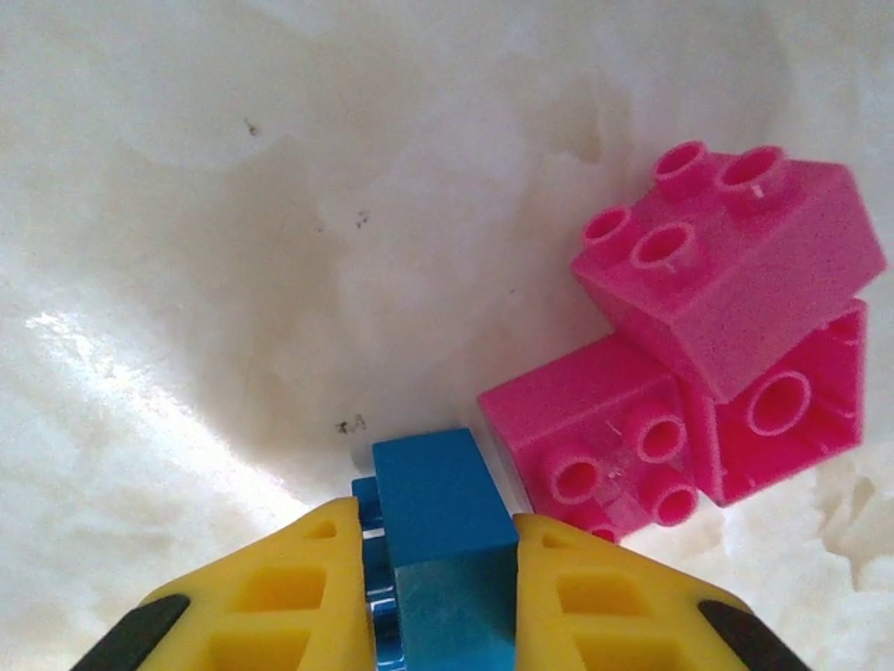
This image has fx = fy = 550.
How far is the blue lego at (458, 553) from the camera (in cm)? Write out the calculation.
True span ~ 1.8 cm
Edge pixels: (390, 564), (515, 545)
Span in pixels = sqrt((515 - 390)**2 + (564 - 545)**2) = 126 px
Distance = focal length * true span / span in pixels = 550 * 1.8 / 126 = 7.9 cm
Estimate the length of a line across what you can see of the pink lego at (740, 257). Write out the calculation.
True span ~ 3.6 cm
Edge pixels: (657, 165), (808, 332)
Span in pixels = sqrt((808 - 657)**2 + (332 - 165)**2) = 225 px
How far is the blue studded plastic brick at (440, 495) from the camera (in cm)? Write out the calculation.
True span ~ 1.9 cm
Edge pixels: (382, 506), (494, 486)
Span in pixels = sqrt((494 - 382)**2 + (506 - 486)**2) = 114 px
Distance = focal length * true span / span in pixels = 550 * 1.9 / 114 = 9.2 cm
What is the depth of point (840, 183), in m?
0.073
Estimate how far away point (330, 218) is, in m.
0.089
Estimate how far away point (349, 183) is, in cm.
8.8
